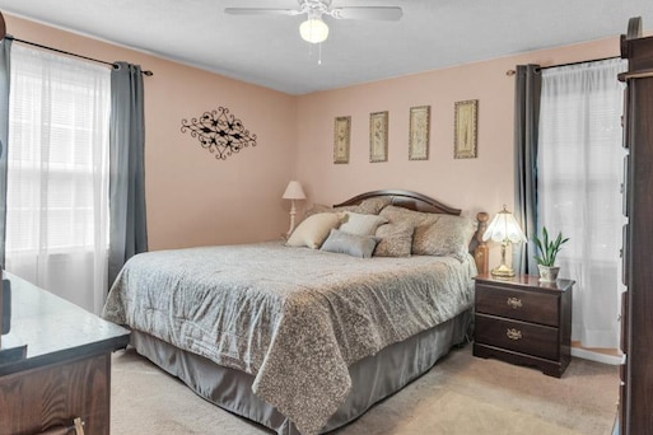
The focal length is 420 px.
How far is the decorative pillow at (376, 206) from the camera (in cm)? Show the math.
Edges: (358, 205), (391, 202)
Actual span ≈ 34.7 cm
Span in pixels = √((391 - 358)² + (205 - 202)²) = 33 px
Depth = focal length × actual span / span in pixels = 420 × 34.7 / 33 = 441.6 cm
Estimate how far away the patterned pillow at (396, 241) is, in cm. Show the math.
Edges: (375, 236), (413, 236)
Actual span ≈ 32.2 cm
Span in pixels = 413 - 375 = 38 px
Depth = focal length × actual span / span in pixels = 420 × 32.2 / 38 = 355.9 cm
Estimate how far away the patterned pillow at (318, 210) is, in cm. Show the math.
Edges: (303, 215), (332, 207)
Actual span ≈ 32.9 cm
Span in pixels = √((332 - 303)² + (215 - 207)²) = 30 px
Depth = focal length × actual span / span in pixels = 420 × 32.9 / 30 = 460.6 cm
